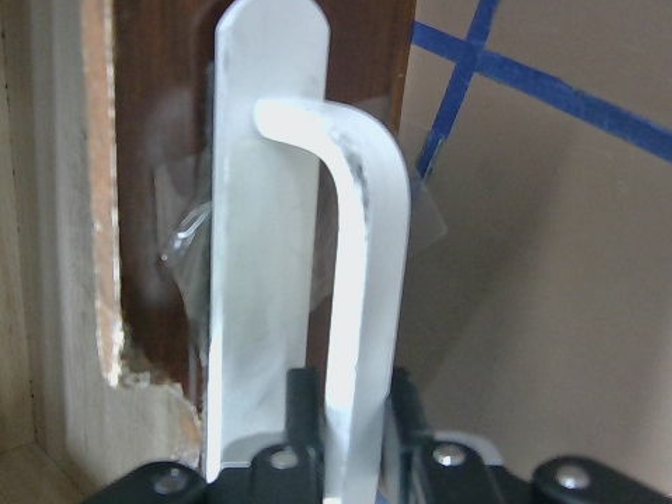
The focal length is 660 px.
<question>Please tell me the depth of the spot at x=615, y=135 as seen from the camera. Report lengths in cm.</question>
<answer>around 24.5 cm</answer>
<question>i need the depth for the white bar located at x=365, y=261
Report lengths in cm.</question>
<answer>around 12.2 cm</answer>
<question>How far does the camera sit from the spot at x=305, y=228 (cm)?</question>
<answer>around 14.4 cm</answer>
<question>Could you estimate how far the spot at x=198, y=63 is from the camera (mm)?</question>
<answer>around 124 mm</answer>
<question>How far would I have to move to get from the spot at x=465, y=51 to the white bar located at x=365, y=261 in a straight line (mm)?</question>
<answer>around 186 mm</answer>
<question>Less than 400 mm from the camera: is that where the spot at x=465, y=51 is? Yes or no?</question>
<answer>yes</answer>
